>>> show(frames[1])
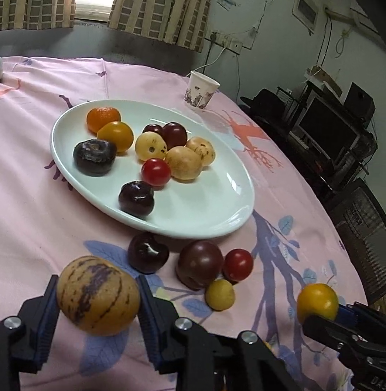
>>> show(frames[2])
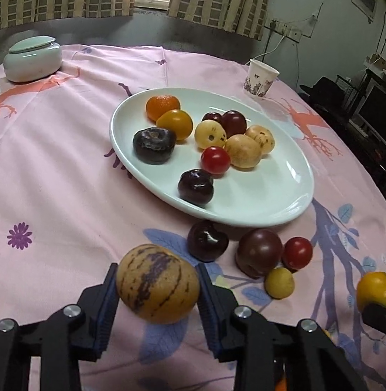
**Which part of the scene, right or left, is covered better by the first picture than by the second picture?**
Right.

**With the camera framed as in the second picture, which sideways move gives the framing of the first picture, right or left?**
Right.

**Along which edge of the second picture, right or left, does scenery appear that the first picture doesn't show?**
Left.

